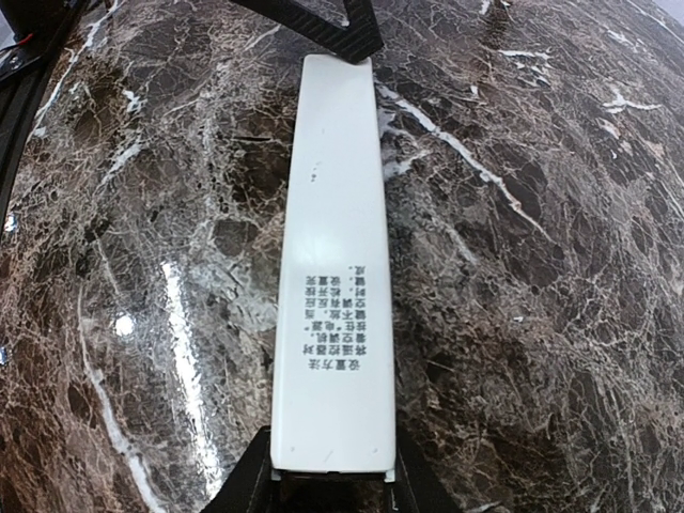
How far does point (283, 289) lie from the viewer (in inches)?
3.61

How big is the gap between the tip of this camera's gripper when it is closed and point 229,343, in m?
0.045

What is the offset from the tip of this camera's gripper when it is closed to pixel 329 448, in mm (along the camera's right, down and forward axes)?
(-1, -10, -20)

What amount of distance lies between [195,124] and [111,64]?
117 mm

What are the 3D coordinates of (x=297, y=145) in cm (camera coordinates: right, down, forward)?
(-1.1, -3.6, 11.4)

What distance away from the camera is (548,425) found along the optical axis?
0.312ft

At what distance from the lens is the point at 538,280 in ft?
0.386

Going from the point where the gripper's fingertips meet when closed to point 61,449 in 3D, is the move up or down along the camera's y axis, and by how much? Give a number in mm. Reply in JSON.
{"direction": "down", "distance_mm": 17}

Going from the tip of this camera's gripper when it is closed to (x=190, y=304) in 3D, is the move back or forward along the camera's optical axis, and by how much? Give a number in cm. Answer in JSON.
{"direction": "forward", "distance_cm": 2.6}

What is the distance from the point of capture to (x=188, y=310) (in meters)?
0.118

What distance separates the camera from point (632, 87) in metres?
0.174

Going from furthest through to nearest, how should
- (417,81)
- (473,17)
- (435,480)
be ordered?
(473,17)
(417,81)
(435,480)

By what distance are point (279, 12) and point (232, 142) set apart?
0.060 metres

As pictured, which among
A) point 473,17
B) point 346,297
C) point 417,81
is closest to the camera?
point 346,297

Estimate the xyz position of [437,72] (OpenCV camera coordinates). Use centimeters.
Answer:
(5.6, -9.8, 17.1)

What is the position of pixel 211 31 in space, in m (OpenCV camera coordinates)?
(-0.080, -0.150, 0.203)

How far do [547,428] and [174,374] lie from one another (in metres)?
0.122

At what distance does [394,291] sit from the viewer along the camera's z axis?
11.9 cm

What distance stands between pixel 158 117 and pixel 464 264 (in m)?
0.160

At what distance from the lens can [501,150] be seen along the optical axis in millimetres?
145

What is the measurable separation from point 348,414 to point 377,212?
54 millimetres

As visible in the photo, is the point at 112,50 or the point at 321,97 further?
the point at 112,50

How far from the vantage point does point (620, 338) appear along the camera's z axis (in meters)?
0.105

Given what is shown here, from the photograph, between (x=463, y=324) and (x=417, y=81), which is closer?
(x=463, y=324)

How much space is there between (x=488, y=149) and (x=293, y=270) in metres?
0.107

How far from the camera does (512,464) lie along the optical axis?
0.299 feet

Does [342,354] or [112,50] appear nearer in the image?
[342,354]
